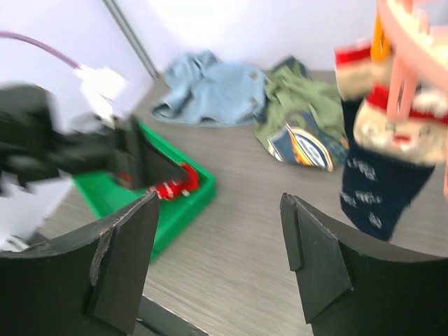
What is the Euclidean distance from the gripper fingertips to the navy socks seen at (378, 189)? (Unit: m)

0.221 m

